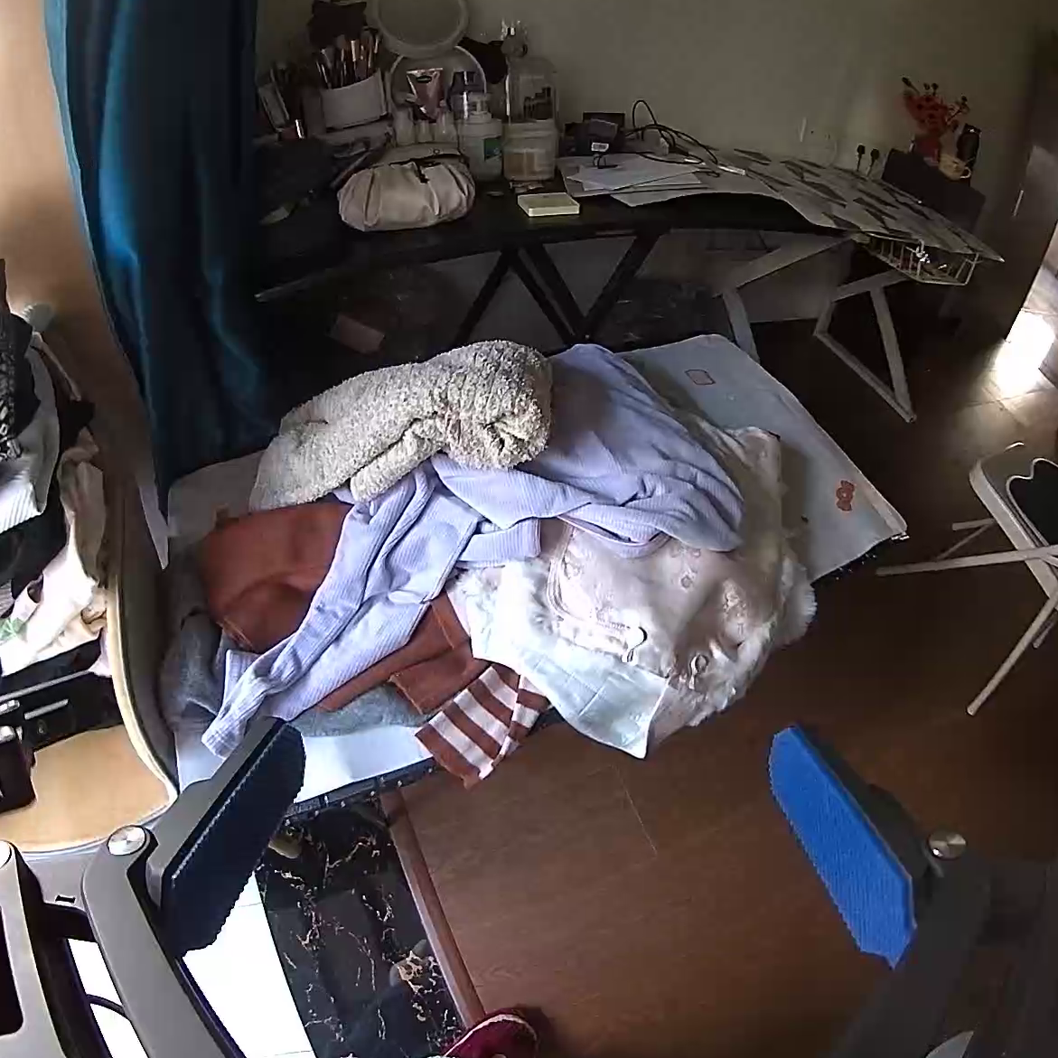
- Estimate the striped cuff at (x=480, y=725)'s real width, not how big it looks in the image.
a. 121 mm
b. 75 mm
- b
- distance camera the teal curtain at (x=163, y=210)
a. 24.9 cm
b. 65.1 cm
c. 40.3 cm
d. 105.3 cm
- c
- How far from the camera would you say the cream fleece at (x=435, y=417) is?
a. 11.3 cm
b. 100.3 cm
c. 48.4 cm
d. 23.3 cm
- c
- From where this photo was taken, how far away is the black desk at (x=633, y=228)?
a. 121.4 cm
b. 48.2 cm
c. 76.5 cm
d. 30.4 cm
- c
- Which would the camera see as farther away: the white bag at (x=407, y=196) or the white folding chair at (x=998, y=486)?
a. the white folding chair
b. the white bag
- a
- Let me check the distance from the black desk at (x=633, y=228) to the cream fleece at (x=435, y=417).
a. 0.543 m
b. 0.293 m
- a
